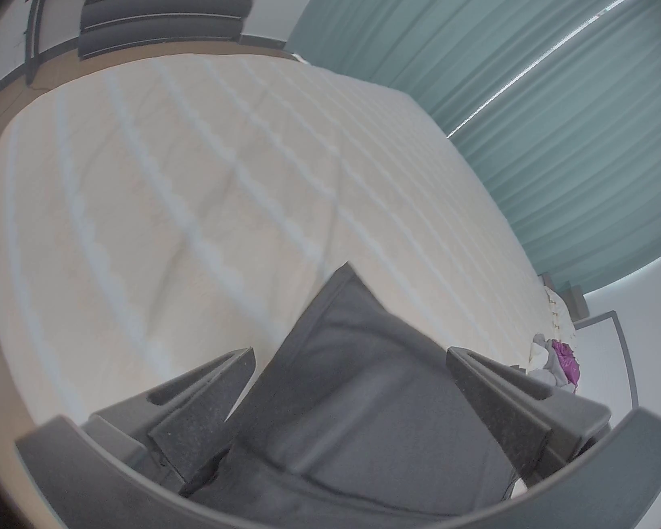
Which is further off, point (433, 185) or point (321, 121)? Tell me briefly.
I think point (433, 185).

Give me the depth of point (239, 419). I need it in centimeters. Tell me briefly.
Approximately 12.5 cm.

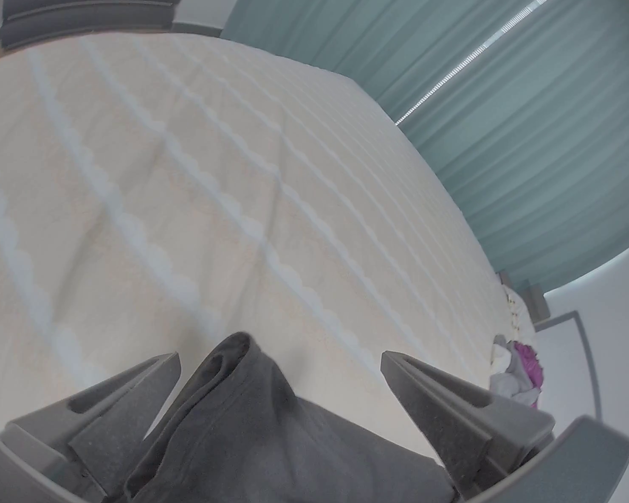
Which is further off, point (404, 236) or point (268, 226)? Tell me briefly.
I think point (404, 236).

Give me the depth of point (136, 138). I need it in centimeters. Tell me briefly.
Approximately 14.4 cm.

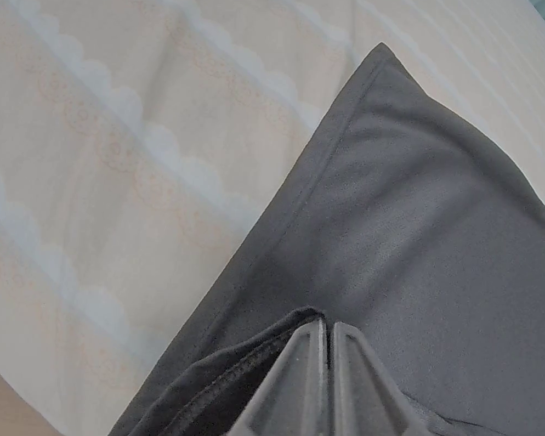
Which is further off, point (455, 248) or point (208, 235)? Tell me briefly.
I think point (455, 248).

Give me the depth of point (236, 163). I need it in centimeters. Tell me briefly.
Approximately 15.2 cm.

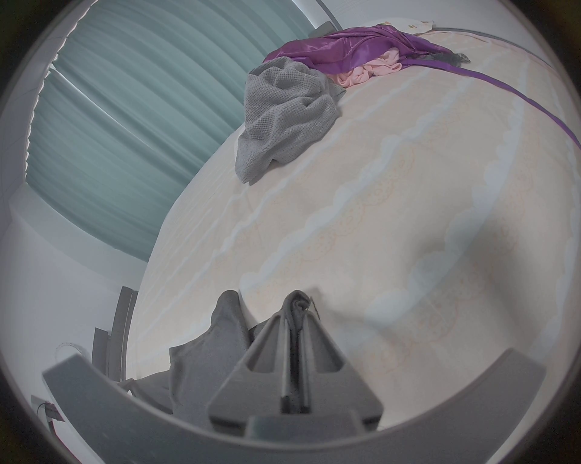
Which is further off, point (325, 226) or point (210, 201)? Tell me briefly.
I think point (210, 201).

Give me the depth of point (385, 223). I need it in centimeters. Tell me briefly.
Approximately 8.6 cm.

